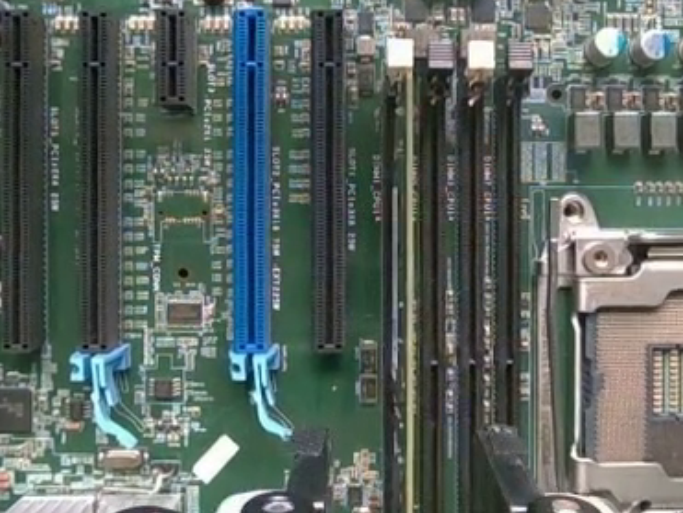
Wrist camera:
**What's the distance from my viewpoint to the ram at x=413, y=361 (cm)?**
19.9 cm.

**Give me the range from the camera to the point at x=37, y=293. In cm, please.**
19.7 cm.

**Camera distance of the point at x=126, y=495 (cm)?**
20.3 cm.

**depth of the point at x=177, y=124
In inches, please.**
7.8 in.

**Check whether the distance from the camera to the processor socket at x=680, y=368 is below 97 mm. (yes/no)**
No.

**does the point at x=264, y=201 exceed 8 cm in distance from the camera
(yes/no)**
Yes.

